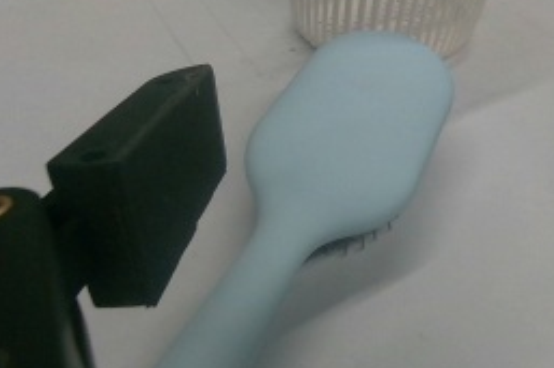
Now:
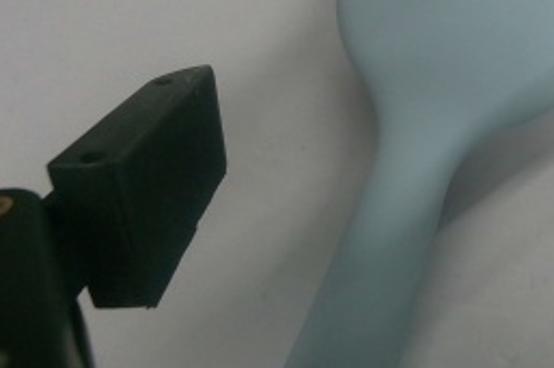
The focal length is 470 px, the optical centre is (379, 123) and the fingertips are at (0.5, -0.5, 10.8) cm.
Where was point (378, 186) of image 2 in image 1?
[244, 258]
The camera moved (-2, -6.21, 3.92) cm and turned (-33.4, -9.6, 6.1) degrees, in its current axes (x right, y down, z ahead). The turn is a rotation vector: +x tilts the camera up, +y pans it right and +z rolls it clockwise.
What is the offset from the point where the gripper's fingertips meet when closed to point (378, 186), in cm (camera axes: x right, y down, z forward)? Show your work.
Match in image 1: (244, 258)
Lens distortion: small
Corrected for the turn = (244, 258) rotated by (33.4, 9.6, -6.1) degrees = (328, -15)
Shift in y = -15 − 186 = -201 px
Pixels from centre = -15 − 123 = -138 px
Depth = (focal length × move down − pixels from centre × move ahead) ÷ shift = (470 × (-6.21) − (-138) × 3.92) ÷ (-201) = (-2918.7 − (-540.96)) ÷ (-201) = -2377.74 ÷ (-201) = 11.8 cm
Right of the camera = (x − centre x) × depth ÷ focal length = (378 − 379) × 11.8 ÷ 470 = 0.0 cm
Down from the camera = (y − centre y) × depth ÷ focal length = (186 − 123) × 11.8 ÷ 470 = 1.6 cm
From the fingertips = (right, down, depth) − fingertips = (0.0, 1.6, 11.8) − (0.5, -0.5, 10.8) = (-0.5, 2.1, 1.0) cm
Is that point where the fingertips would close? no
